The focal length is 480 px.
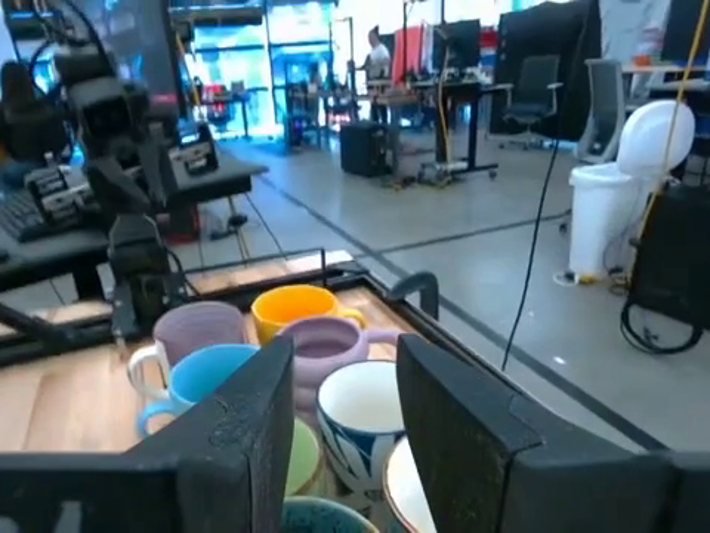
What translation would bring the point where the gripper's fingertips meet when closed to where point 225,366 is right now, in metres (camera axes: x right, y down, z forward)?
(-0.116, 0.071, 0.310)

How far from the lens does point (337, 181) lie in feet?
16.19

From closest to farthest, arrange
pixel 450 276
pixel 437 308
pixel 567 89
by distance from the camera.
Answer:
pixel 437 308 < pixel 450 276 < pixel 567 89

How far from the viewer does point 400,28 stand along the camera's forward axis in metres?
4.75

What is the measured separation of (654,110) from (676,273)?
0.73 metres

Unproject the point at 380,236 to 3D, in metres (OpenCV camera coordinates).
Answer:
(0.172, -0.215, 3.434)

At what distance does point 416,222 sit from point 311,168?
2027mm

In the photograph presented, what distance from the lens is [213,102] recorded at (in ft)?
17.64

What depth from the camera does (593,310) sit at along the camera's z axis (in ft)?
7.82

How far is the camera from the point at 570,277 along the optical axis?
2721 mm

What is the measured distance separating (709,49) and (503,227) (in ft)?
4.80

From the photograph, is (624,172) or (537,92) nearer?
(624,172)

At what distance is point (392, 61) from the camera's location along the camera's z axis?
4858 mm

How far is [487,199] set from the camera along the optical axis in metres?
4.17

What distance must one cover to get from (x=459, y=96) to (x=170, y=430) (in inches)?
192.73

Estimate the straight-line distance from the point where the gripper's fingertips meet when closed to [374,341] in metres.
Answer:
0.33

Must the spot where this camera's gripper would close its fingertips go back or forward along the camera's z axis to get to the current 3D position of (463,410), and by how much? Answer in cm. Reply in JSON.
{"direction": "back", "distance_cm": 3.7}

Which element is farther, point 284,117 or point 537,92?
point 284,117

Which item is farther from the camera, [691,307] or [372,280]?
[691,307]

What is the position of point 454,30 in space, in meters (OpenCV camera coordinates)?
(0.882, -2.117, 4.400)

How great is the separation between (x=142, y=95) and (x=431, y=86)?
171.52 inches

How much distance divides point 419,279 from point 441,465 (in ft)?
2.34

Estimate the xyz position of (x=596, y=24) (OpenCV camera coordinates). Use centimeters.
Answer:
(196.2, -197.9, 412.1)

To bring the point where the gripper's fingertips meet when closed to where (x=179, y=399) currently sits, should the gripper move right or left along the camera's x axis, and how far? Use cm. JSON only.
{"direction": "left", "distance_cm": 13.9}

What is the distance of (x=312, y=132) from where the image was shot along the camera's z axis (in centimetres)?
566.9

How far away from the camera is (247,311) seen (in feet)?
2.58

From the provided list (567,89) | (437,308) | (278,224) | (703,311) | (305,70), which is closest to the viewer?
(437,308)
